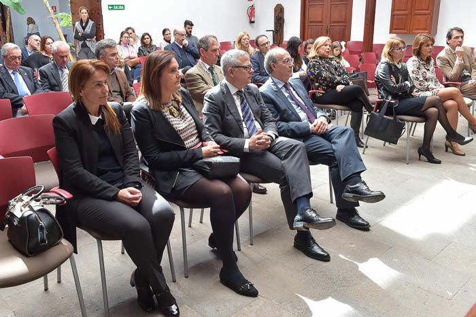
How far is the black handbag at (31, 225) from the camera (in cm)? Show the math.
Endpoints: (35, 185), (35, 255)
True size: about 30.6 cm
Size in the image = 255 - 185 = 70 px
Focal length: about 440 px
Depth = focal length * true size / size in the image = 440 * 30.6 / 70 = 192.3 cm
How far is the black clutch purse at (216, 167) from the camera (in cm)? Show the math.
Endpoints: (193, 168), (240, 164)
True size: about 27.3 cm
Size in the image = sqrt((240 - 193)^2 + (168 - 164)^2) = 47 px
Depth = focal length * true size / size in the image = 440 * 27.3 / 47 = 255.6 cm
